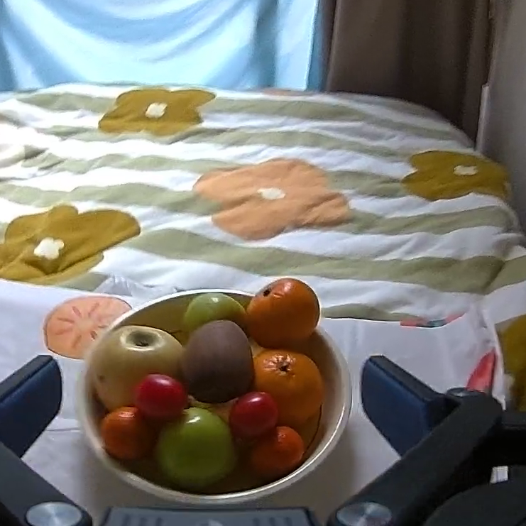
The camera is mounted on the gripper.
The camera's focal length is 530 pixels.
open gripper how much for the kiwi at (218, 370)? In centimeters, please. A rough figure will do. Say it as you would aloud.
five centimetres
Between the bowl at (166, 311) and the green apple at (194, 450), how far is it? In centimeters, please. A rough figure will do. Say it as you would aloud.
sixteen centimetres
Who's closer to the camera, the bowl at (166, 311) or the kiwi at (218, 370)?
the kiwi
